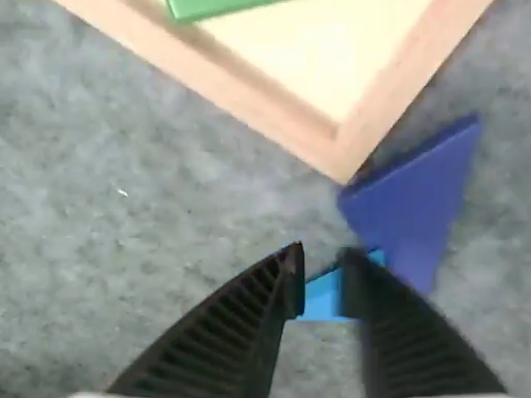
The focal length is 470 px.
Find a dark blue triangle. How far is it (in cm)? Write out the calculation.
Pixel: (413, 201)
Edge pixels: (367, 175), (459, 207)
Size in pixels = √((459 - 367)² + (207 - 175)²) = 97 px
Real size ≈ 2.7 cm
Distance from the camera = focal length · real size / size in pixels = 470 · 2.7 / 97 = 13.1 cm
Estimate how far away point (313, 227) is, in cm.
14.8
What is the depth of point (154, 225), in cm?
14.9
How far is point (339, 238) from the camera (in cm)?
14.9
